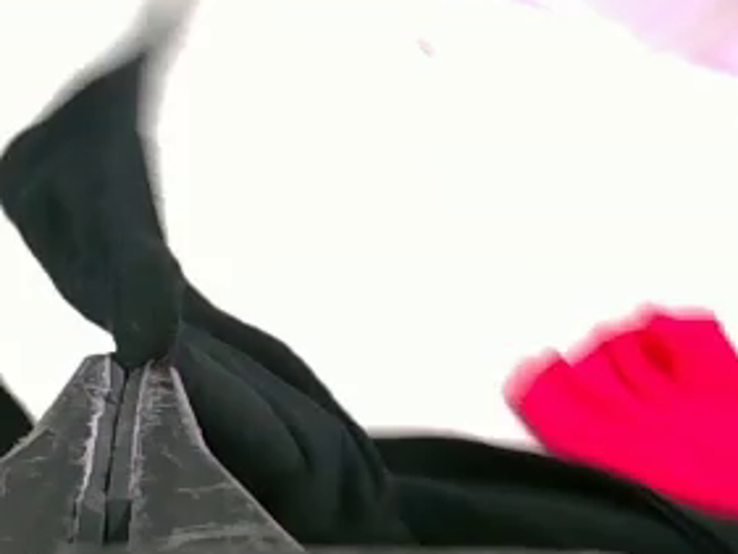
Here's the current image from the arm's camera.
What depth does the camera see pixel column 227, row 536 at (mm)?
Approx. 84 mm
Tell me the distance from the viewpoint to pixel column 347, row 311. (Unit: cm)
Approx. 64.2 cm
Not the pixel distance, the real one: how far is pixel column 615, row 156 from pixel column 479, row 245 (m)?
Approx. 0.172 m
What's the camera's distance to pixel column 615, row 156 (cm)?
Approx. 83.1 cm
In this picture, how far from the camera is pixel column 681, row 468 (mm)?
Approx. 694 mm
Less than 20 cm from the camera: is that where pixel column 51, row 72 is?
No
